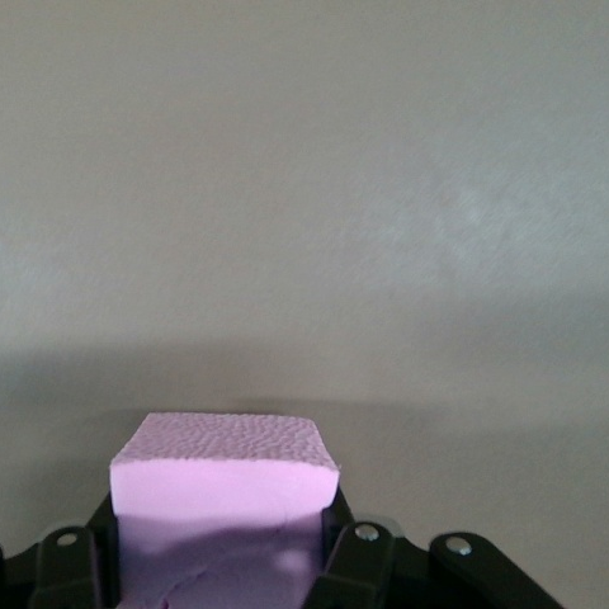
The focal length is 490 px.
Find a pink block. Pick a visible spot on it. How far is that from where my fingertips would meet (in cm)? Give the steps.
Where the fingertips would meet: at (229, 485), depth ≈ 16.4 cm
Pink block: at (221, 495), depth ≈ 12.4 cm
Ahead = object depth − fingertip depth = 12.4 − 16.4 = -4.0 cm
Right of the fingertips ≈ 0.1 cm
Down from the fingertips ≈ -1.2 cm
Total distance = √(ahead² + right² + down²) = √((-4.0)² + 0.1² + (-1.2)²) = 4.2 cm
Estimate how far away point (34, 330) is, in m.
0.232
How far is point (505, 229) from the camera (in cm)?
22.2
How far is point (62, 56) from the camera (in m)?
0.230
